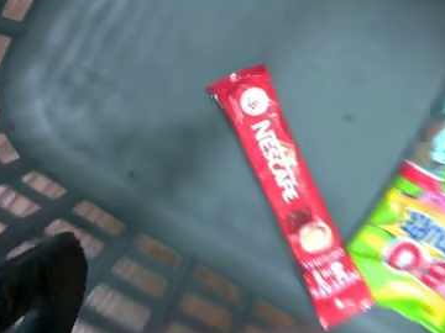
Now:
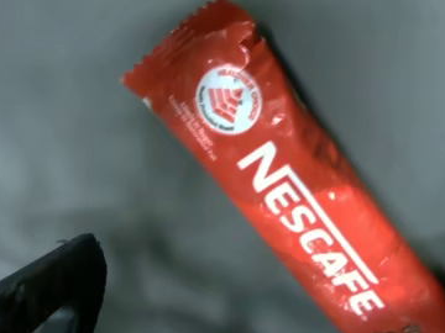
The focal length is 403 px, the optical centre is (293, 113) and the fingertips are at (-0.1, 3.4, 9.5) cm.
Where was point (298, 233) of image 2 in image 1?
[269, 160]
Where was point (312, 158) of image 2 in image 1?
[281, 131]
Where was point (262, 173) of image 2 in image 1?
[260, 132]
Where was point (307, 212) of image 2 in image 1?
[275, 151]
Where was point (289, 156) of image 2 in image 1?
[273, 128]
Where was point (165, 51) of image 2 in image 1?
[232, 80]
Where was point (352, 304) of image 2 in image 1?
[284, 196]
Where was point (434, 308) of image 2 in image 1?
[316, 203]
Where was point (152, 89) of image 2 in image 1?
[224, 91]
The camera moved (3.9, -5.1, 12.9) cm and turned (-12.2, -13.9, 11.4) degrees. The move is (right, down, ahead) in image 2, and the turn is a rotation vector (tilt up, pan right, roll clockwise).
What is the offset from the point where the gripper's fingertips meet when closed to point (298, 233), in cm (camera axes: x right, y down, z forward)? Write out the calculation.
In image 1: (269, 160)
Lens distortion: small
With the camera's turn undone = (269, 160) rotated by (12.2, 13.9, -11.4) degrees = (369, 68)
Parallax in y = 68 - 233 = -165 px
Pixels from centre = 68 - 113 = -45 px
Depth = (focal length * move down - pixels from centre * move ahead) / parallax = (403 * (-5.1) - (-45) * 12.9) / (-165) = (-2055.3 - (-580.5)) / (-165) = -1474.8 / (-165) = 8.9 cm
Right of the camera = (x - centre x) * depth / focal length = (298 - 293) * 8.9 / 403 = 0.1 cm
Down from the camera = (y - centre y) * depth / focal length = (233 - 113) * 8.9 / 403 = 2.7 cm
Offset = (right, down, depth) - fingertips = (0.1, 2.7, 8.9) - (-0.1, 3.4, 9.5) = (0.2, -0.7, -0.6) cm
Between the fingers? yes
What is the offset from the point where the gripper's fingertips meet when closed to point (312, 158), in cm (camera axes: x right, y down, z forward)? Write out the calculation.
In image 1: (281, 131)
Lens distortion: small
With the camera's turn undone = (281, 131) rotated by (12.2, 13.9, -11.4) degrees = (375, 36)
Parallax in y = 36 - 158 = -122 px
Pixels from centre = 36 - 113 = -77 px
Depth = (focal length * move down - pixels from centre * move ahead) / parallax = (403 * (-5.1) - (-77) * 12.9) / (-122) = (-2055.3 - (-993.3)) / (-122) = -1062 / (-122) = 8.7 cm
Right of the camera = (x - centre x) * depth / focal length = (312 - 293) * 8.7 / 403 = 0.4 cm
Down from the camera = (y - centre y) * depth / focal length = (158 - 113) * 8.7 / 403 = 1.0 cm
Offset = (right, down, depth) - fingertips = (0.4, 1.0, 8.7) - (-0.1, 3.4, 9.5) = (0.5, -2.4, -0.8) cm
Between the fingers? no
